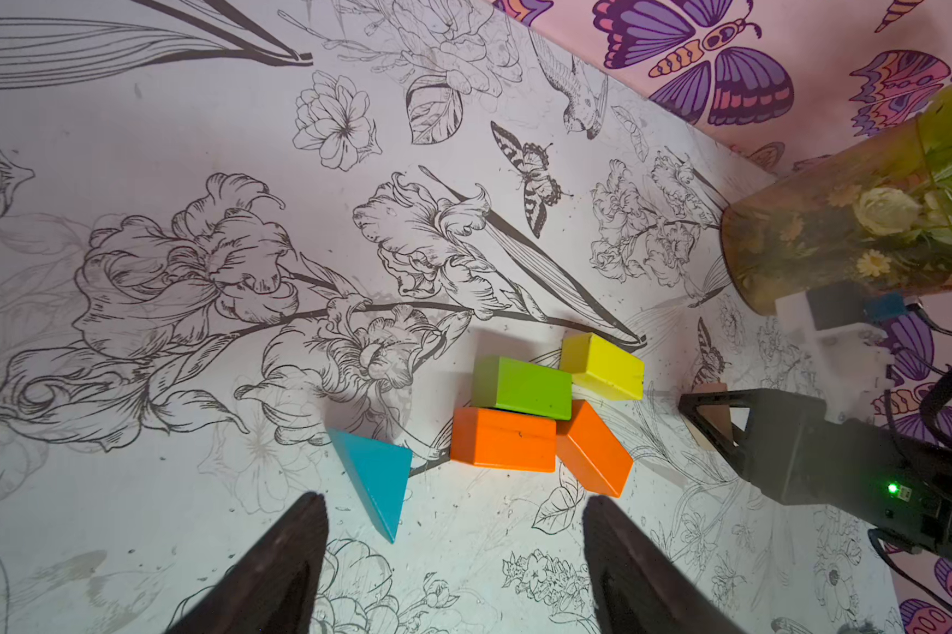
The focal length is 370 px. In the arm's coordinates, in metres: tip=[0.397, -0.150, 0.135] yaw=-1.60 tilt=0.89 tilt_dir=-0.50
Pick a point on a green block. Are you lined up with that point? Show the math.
Green block: pixel (514, 385)
Spot straight below the gripper: (361, 475)
Offset right in the picture ≈ 0.092 m
Offset up in the picture ≈ 0.043 m
Picture right, in the arm's axes = (cos(yaw), sin(yaw)) = (cos(-1.60), sin(-1.60)) = (-0.029, -1.000)
Picture up, in the arm's axes = (-sin(yaw), cos(yaw)) = (1.000, -0.029)
Move = offset right × picture right + offset up × picture up = 0.092 × (-0.029, -1.000) + 0.043 × (1.000, -0.029) = (0.040, -0.093) m
Goal = tip + move = (0.397, -0.150) + (0.040, -0.093) = (0.437, -0.243) m
Length of the move = √(0.040² + (-0.093)²) = 0.101 m
Lined up (within 0.02 m)? 0.101 ≥ 0.02, so no
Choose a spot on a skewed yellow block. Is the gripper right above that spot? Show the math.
Skewed yellow block: pixel (601, 366)
Spot straight below the gripper: (361, 475)
Offset right in the picture ≈ 0.172 m
Offset up in the picture ≈ 0.059 m
Picture right, in the arm's axes = (cos(yaw), sin(yaw)) = (cos(-1.60), sin(-1.60)) = (-0.029, -1.000)
Picture up, in the arm's axes = (-sin(yaw), cos(yaw)) = (1.000, -0.029)
Move = offset right × picture right + offset up × picture up = 0.172 × (-0.029, -1.000) + 0.059 × (1.000, -0.029) = (0.054, -0.174) m
Goal = tip + move = (0.397, -0.150) + (0.054, -0.174) = (0.451, -0.324) m
Length of the move = √(0.054² + (-0.174)²) = 0.182 m
Lined up (within 0.02 m)? 0.182 ≥ 0.02, so no
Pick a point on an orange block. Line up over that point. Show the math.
Orange block: pixel (590, 451)
Spot straight below the gripper: (361, 475)
Offset right in the picture ≈ 0.155 m
Offset up in the picture ≈ 0.005 m
Picture right, in the arm's axes = (cos(yaw), sin(yaw)) = (cos(-1.60), sin(-1.60)) = (-0.029, -1.000)
Picture up, in the arm's axes = (-sin(yaw), cos(yaw)) = (1.000, -0.029)
Move = offset right × picture right + offset up × picture up = 0.155 × (-0.029, -1.000) + 0.005 × (1.000, -0.029) = (0.001, -0.155) m
Goal = tip + move = (0.397, -0.150) + (0.001, -0.155) = (0.398, -0.305) m
Length of the move = √(0.001² + (-0.155)²) = 0.155 m
Lined up already (within 0.02 m)? 0.155 ≥ 0.02, so no
